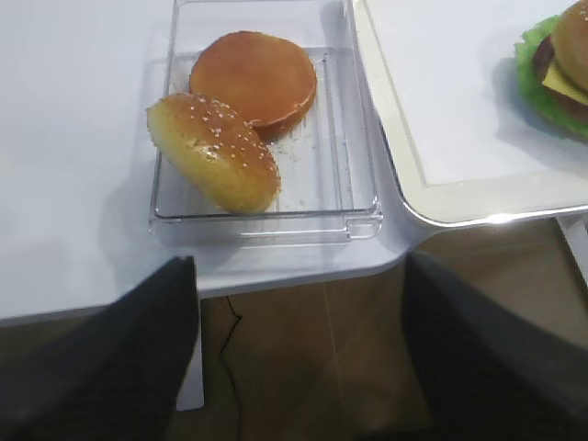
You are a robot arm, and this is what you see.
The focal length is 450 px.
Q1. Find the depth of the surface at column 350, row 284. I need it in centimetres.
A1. approx. 113.7 cm

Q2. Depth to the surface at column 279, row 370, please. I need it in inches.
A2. approx. 41.0 in

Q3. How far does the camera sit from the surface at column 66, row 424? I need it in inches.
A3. approx. 2.2 in

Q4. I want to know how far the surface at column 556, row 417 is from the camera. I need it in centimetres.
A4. approx. 5.4 cm

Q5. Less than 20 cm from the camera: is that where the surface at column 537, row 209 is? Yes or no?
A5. no

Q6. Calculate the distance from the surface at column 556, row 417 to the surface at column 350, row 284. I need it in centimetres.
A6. approx. 110.5 cm

